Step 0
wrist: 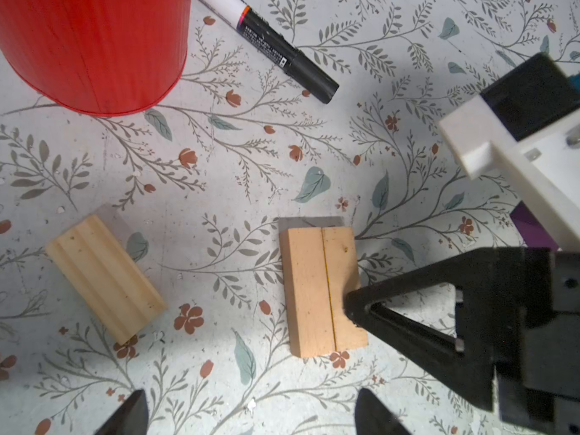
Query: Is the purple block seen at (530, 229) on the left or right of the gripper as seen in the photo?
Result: right
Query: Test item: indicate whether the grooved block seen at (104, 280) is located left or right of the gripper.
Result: left
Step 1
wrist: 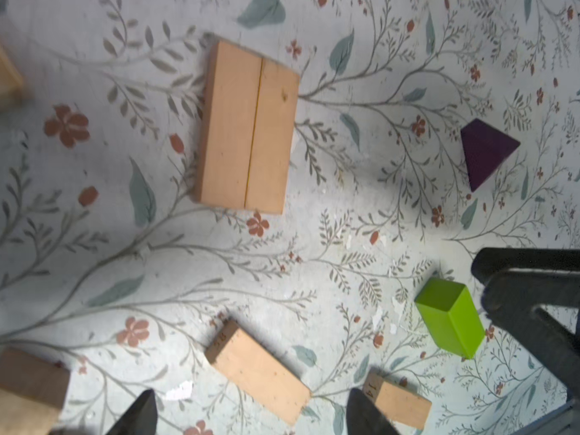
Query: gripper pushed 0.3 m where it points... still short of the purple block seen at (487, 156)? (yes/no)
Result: no
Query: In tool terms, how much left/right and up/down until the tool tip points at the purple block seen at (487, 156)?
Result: 0.209 m right, 0.041 m up
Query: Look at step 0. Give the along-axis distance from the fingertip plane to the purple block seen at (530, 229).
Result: 0.172 m
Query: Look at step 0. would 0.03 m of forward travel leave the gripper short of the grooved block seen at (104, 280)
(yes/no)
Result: yes
